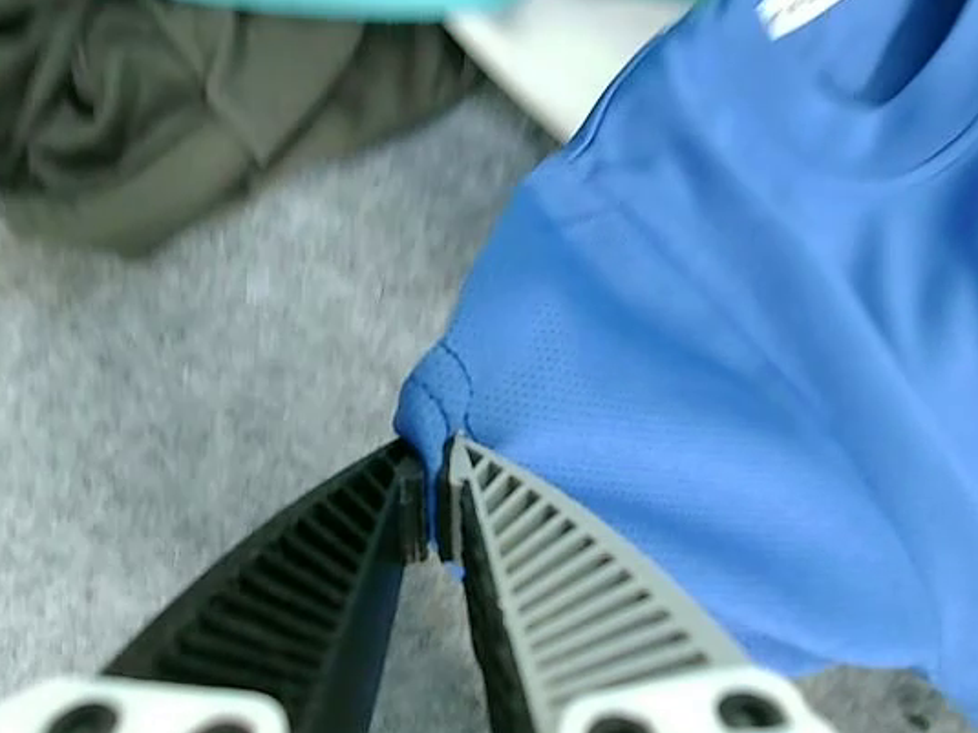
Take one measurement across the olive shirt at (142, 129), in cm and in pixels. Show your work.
Physical size ≈ 7.5 cm
Edge pixels: (105, 249), (182, 5)
Size in pixels = √((182 - 105)² + (249 - 5)²) = 256 px
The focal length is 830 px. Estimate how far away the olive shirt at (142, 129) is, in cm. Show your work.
Distance = focal length × physical size / size in pixels = 830 × 7.5 / 256 = 24.3 cm
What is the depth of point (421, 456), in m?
0.127
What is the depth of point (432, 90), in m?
0.247
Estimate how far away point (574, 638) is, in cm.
8.5
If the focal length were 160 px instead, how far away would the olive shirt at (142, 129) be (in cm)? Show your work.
Distance = focal length × physical size / size in pixels = 160 × 7.5 / 256 = 4.7 cm
